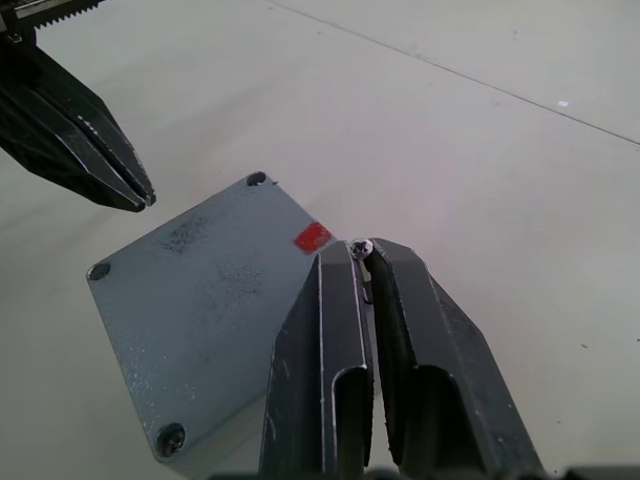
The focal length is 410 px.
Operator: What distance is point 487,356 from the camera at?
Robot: 2.6in
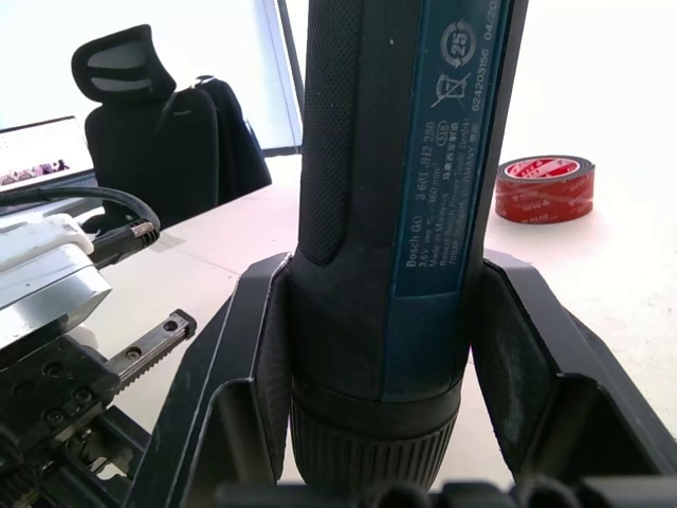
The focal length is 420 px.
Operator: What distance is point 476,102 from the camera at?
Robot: 2.5in
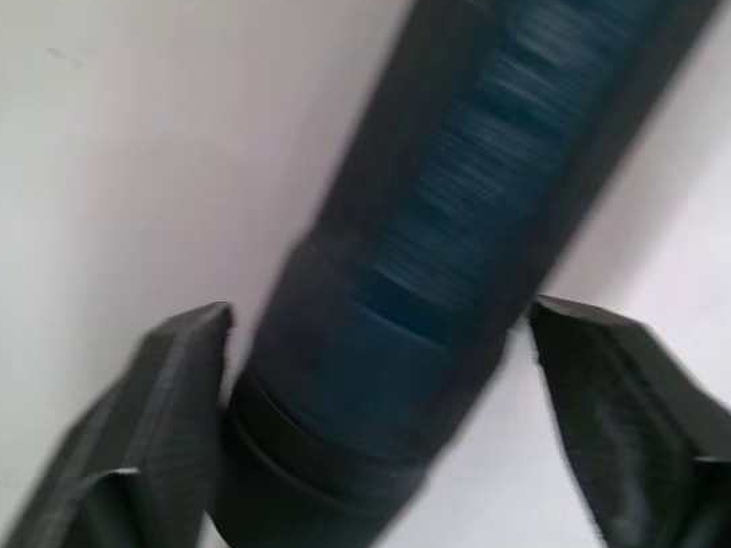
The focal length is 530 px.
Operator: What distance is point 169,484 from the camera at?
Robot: 2.6in
